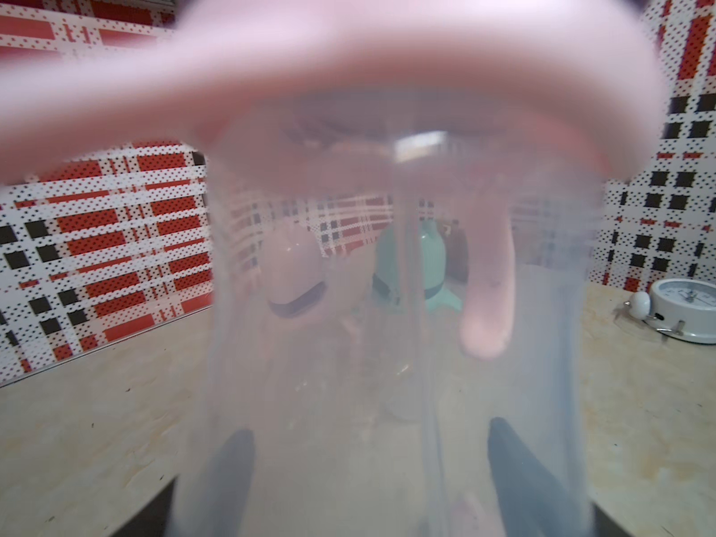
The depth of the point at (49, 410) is 14.1 inches.
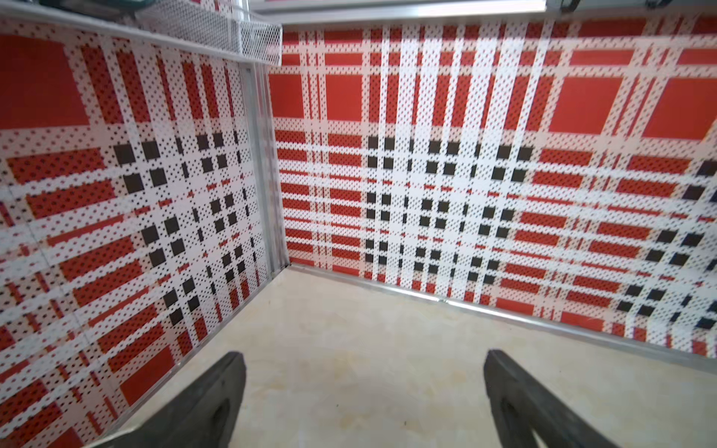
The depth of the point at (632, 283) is 17.0 inches.
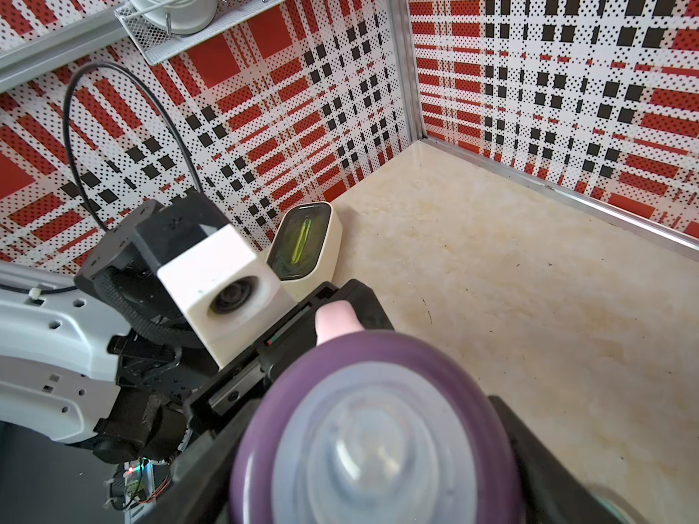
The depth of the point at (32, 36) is 16.6 inches.
